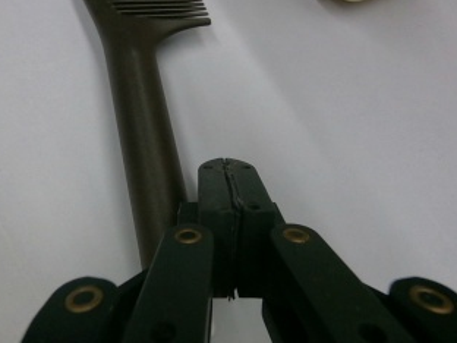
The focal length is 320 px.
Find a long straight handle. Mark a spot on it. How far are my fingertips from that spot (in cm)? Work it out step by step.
Where the fingertips would meet: pixel (222, 185), depth ≈ 11.2 cm
Long straight handle: pixel (155, 182), depth ≈ 8.7 cm
Ahead = object depth - fingertip depth = 8.7 - 11.2 = -2.5 cm
Right of the fingertips ≈ -2.0 cm
Down from the fingertips ≈ -0.2 cm
Total distance = √(ahead² + right² + down²) = √((-2.5)² + (-2.0)² + (-0.2)²) = 3.2 cm
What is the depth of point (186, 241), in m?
0.067
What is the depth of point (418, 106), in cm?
14.7
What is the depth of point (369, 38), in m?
0.153
